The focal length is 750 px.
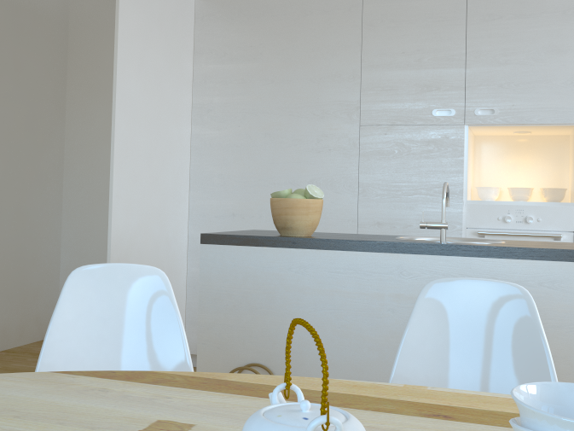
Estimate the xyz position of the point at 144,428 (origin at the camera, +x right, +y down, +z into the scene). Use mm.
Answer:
(-215, 320, 1146)

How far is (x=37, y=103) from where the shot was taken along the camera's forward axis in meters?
5.44

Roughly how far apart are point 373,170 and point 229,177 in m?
0.92

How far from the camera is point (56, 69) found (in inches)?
223

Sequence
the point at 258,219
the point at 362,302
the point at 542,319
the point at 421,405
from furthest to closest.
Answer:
the point at 258,219, the point at 362,302, the point at 542,319, the point at 421,405

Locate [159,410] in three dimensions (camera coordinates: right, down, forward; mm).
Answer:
(-209, 318, 1241)

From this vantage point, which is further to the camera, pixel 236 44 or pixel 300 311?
pixel 236 44

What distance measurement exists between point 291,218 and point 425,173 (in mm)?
1763

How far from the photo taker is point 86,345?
1930 mm

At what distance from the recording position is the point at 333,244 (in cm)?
270

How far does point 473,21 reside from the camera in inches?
169

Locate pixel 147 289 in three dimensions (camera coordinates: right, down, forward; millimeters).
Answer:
(-368, 196, 1994)

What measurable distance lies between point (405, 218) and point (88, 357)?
9.17 feet

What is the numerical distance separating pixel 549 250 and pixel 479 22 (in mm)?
2182

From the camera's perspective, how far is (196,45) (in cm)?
481

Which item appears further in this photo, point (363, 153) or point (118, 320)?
point (363, 153)

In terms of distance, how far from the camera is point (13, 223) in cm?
524

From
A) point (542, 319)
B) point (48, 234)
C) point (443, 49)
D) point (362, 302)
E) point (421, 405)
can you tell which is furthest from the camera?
point (48, 234)

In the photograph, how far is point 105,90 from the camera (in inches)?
224

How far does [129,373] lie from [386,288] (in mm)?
1328

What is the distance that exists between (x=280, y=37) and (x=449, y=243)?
2420mm

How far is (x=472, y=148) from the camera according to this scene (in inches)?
187

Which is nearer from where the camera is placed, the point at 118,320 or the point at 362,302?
the point at 118,320
